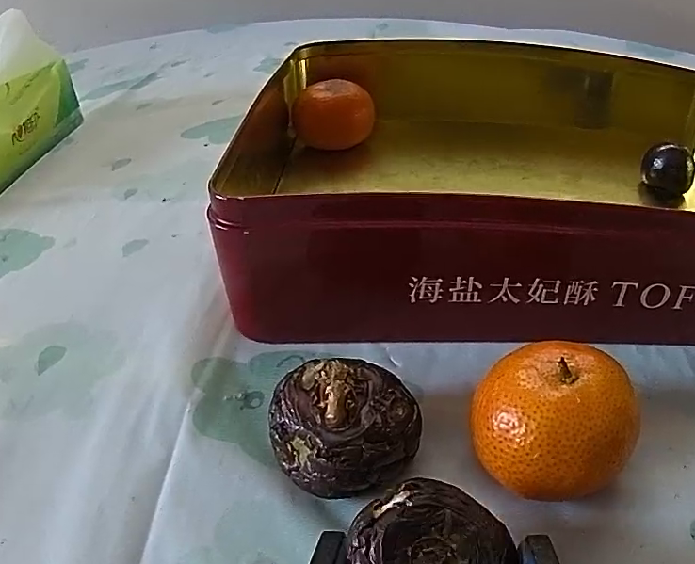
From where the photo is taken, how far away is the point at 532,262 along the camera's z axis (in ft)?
0.521

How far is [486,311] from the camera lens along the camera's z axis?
17.1 centimetres

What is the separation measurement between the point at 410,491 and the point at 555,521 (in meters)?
0.045

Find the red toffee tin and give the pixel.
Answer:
(543,289)

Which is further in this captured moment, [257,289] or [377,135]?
[377,135]

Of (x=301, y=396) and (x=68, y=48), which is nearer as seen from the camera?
(x=301, y=396)

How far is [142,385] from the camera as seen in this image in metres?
0.174

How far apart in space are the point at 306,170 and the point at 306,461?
17.4cm

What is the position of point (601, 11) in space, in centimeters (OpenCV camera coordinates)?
(27.5, -33.0, 57.9)

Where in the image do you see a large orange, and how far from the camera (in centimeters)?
(555, 418), 11.8 centimeters

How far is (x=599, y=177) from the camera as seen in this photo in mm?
265

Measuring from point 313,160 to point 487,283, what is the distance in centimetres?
14.7

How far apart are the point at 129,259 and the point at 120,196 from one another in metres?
0.065

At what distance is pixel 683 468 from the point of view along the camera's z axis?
133mm

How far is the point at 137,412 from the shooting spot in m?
0.165

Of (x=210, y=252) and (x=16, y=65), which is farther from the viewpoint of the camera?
(x=16, y=65)

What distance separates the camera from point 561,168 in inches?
10.70

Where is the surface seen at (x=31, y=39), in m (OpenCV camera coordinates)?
(-0.208, -0.167, 0.316)

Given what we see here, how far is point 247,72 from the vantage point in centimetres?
42.8

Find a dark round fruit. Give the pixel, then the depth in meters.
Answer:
(668, 169), 0.242 meters

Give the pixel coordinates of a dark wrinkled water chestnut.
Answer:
[430,559]
